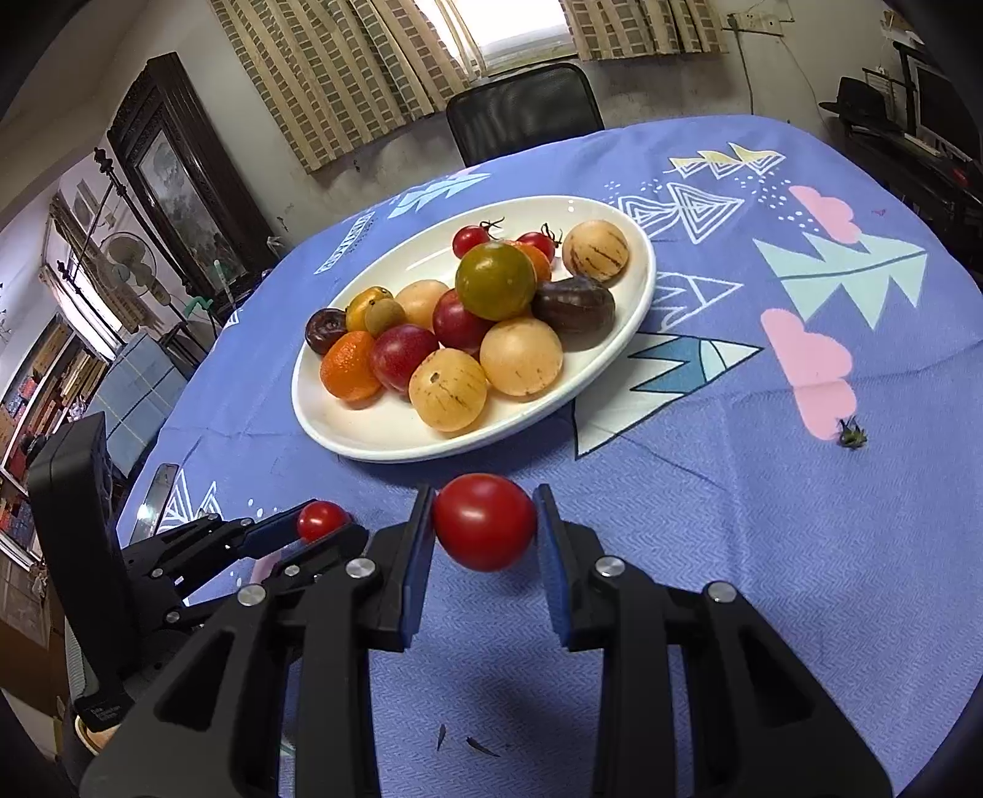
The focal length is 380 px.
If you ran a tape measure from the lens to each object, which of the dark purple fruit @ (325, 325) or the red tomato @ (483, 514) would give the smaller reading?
the red tomato
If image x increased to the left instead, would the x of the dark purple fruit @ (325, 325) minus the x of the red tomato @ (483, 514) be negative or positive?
positive
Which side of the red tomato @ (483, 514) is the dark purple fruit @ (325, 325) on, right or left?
left
